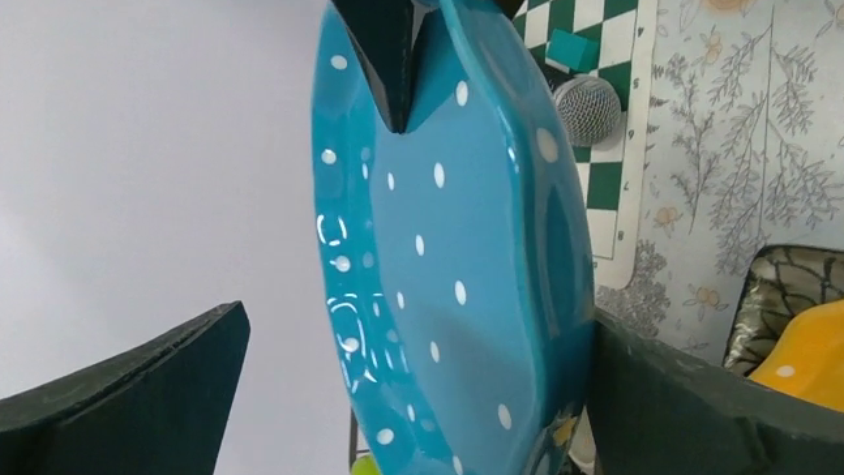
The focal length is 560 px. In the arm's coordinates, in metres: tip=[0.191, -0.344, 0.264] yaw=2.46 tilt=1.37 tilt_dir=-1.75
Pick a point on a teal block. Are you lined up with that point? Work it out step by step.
Teal block: at (573, 50)
Going straight down, the gripper lands at: (487, 314)
Offset right in the image ~ -0.198 m, ignoring height (the point only appears right of the landing spot because of the viewpoint)
Offset up in the image ~ 0.223 m
Image right, in the arm's axes = (cos(yaw), sin(yaw)) = (cos(2.46), sin(2.46)) = (-0.777, 0.630)
Image up, in the arm's axes = (-sin(yaw), cos(yaw)) = (-0.630, -0.777)
Move = offset right * image right + offset up * image up = -0.198 * (-0.777, 0.630) + 0.223 * (-0.630, -0.777) = (0.013, -0.298) m
Target = tip + move = (0.191, -0.344) + (0.013, -0.298) = (0.204, -0.642) m
Length of the move = sqrt(0.013**2 + (-0.298)**2) = 0.298 m
Lined up (within 0.02 m)? 0.298 >= 0.02, so no
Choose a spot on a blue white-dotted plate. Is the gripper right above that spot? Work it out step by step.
Blue white-dotted plate: at (453, 232)
Going straight down, the gripper lands at: (487, 314)
Offset right in the image ~ -0.013 m
Offset up in the image ~ 0.026 m
Image right, in the arm's axes = (cos(yaw), sin(yaw)) = (cos(2.46), sin(2.46)) = (-0.777, 0.630)
Image up, in the arm's axes = (-sin(yaw), cos(yaw)) = (-0.630, -0.777)
Move = offset right * image right + offset up * image up = -0.013 * (-0.777, 0.630) + 0.026 * (-0.630, -0.777) = (-0.006, -0.028) m
Target = tip + move = (0.191, -0.344) + (-0.006, -0.028) = (0.185, -0.372) m
Length of the move = sqrt((-0.006)**2 + (-0.028)**2) = 0.029 m
Lined up (within 0.02 m)? 0.029 >= 0.02, so no
